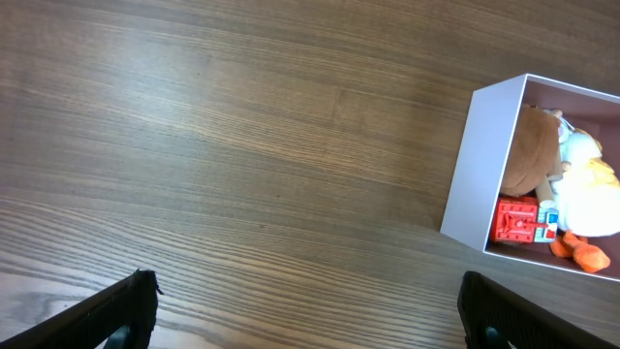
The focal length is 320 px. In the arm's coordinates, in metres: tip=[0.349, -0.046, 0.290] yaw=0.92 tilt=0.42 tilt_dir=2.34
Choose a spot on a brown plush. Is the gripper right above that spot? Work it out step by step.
Brown plush: at (533, 154)
Spot straight below the gripper: (292, 192)
Error right in the picture: about 0.252 m
Error up in the picture: about 0.050 m
Picture right, in the arm's axes = (cos(yaw), sin(yaw)) = (cos(0.92), sin(0.92)) = (0.606, 0.796)
Picture up, in the arm's axes = (-sin(yaw), cos(yaw)) = (-0.796, 0.606)
Move = error right * picture right + error up * picture up = 0.252 * (0.606, 0.796) + 0.050 * (-0.796, 0.606) = (0.113, 0.231) m
New position = tip + move = (0.349, -0.046) + (0.113, 0.231) = (0.462, 0.185) m
Length of the move = sqrt(0.113^2 + 0.231^2) = 0.257 m
Lined up (within 0.02 m)? 0.257 >= 0.02, so no
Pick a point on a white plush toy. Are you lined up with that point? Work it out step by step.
White plush toy: at (586, 192)
Spot straight below the gripper: (292, 192)
Error right in the picture: about 0.342 m
Error up in the picture: about 0.008 m
Picture right, in the arm's axes = (cos(yaw), sin(yaw)) = (cos(0.92), sin(0.92)) = (0.606, 0.796)
Picture up, in the arm's axes = (-sin(yaw), cos(yaw)) = (-0.796, 0.606)
Move = error right * picture right + error up * picture up = 0.342 * (0.606, 0.796) + 0.008 * (-0.796, 0.606) = (0.201, 0.277) m
New position = tip + move = (0.349, -0.046) + (0.201, 0.277) = (0.550, 0.231) m
Length of the move = sqrt(0.201^2 + 0.277^2) = 0.342 m
Lined up (within 0.02 m)? 0.342 >= 0.02, so no
